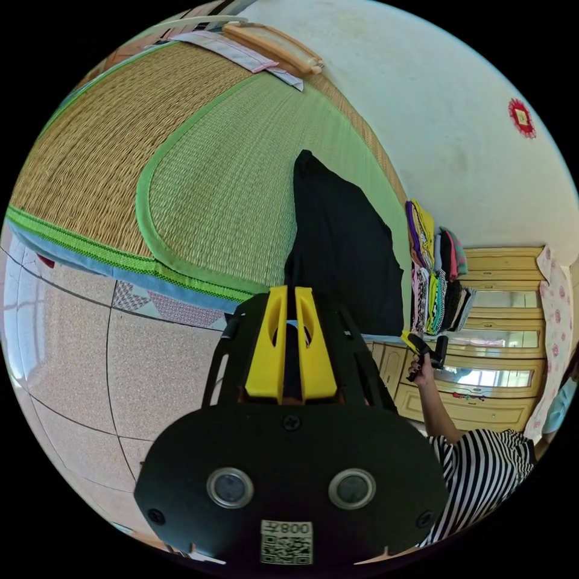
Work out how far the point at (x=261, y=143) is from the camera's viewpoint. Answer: 254 millimeters
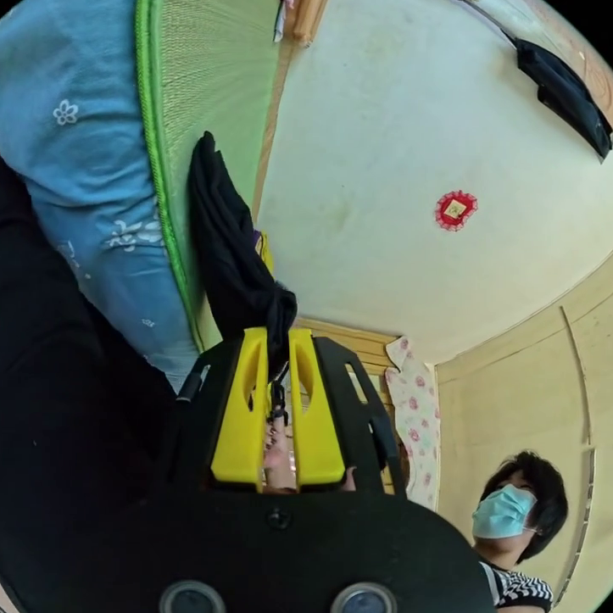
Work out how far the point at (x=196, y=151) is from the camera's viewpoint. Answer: 260 millimeters
